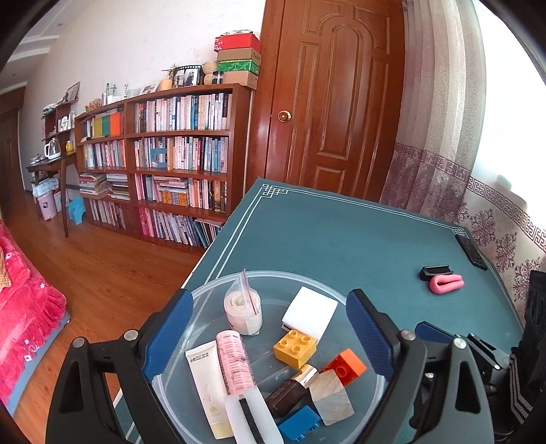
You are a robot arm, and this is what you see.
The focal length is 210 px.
Query: what is distance of the white sponge located at 312,315 to the camera
Report lengths in centimetres. Round it. Number only.
Result: 21
Query: Give the depth of the point at 431,204 relative to the camera. Report lengths in centimetres. Round it. Number only.
Result: 56
Query: the depth at the yellow brick located at 295,346? Report lengths in centimetres. Round it. Number only.
Result: 18
Query: the depth at the silver cap located at 306,374? Report lengths in centimetres. Round it. Number only.
Result: 16
Query: Tell me the distance between the camera and the door located at 334,102. Report lengths in centimetres. Round it. Number only.
Result: 96
Query: How far does the camera sit from the orange brick located at 345,365? Report lengths in centimetres. Round it. Number only.
Result: 16
Query: Quick check: how far is the orange brick located at 345,365 from the point at 275,281? Report lengths in centimetres. Round it. Number only.
Result: 13
Query: What's the depth of the bookshelf located at 170,153 in this frame? Report lengths in centimetres. Round it. Number only.
Result: 112
